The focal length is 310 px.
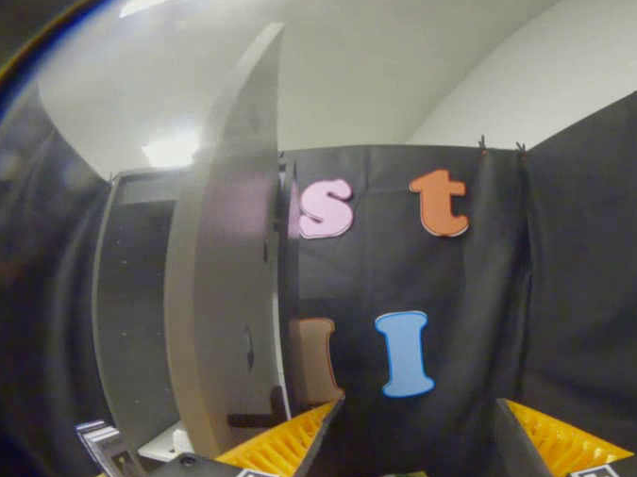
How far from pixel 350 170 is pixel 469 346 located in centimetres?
78.5

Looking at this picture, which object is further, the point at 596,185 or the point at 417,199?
the point at 417,199

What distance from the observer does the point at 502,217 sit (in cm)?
86.3

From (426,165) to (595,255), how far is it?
0.666 m

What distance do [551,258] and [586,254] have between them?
13.3 centimetres

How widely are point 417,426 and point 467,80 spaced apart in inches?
88.53

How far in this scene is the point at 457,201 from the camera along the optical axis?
935mm

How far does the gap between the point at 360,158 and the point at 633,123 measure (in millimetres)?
909

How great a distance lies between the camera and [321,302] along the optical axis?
932 mm

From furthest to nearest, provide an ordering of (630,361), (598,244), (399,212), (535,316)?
(399,212) → (535,316) → (598,244) → (630,361)

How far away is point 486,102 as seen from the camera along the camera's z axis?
1.407 m

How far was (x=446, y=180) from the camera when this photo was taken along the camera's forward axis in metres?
0.972

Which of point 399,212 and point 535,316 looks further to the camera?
point 399,212

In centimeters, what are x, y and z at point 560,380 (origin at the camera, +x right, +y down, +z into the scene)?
(61.2, 43.0, 54.5)

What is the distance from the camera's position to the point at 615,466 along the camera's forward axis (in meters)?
0.032

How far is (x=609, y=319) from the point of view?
0.453m

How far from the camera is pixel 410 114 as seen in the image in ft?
7.621

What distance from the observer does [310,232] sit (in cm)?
100.9

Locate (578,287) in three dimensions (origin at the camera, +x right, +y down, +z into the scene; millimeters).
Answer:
(656, 130, 579)

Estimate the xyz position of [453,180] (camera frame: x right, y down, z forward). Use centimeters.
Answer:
(44.3, -24.0, 97.1)

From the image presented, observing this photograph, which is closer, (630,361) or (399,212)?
(630,361)

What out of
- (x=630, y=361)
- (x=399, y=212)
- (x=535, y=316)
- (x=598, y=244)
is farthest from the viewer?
(x=399, y=212)

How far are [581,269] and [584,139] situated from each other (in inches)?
18.50
